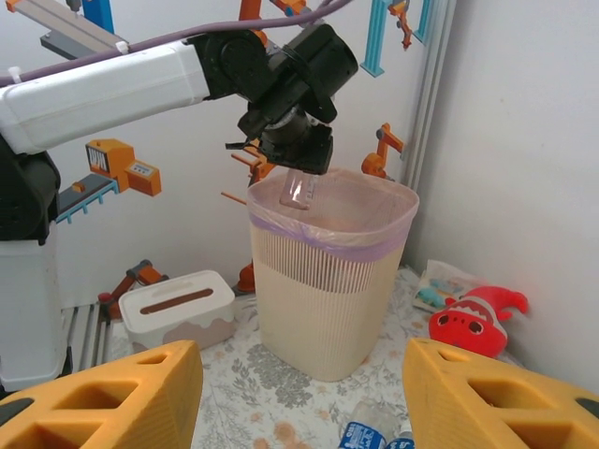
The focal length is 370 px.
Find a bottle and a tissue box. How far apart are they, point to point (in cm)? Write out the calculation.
Bottle: at (369, 429), depth ≈ 49.4 cm
Tissue box: at (185, 308), depth ≈ 64.8 cm
Gap across the image ≈ 32.2 cm
Depth gap = 64.8 - 49.4 = 15.4 cm
Total distance = √(gap across the image² + depth gap²) = √(32.2² + 15.4²) = 35.7 cm
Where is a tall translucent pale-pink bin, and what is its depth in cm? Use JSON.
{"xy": [328, 259], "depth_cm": 50.4}
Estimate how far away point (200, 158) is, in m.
0.723
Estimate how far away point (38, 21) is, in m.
0.546
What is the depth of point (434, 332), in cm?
68.3
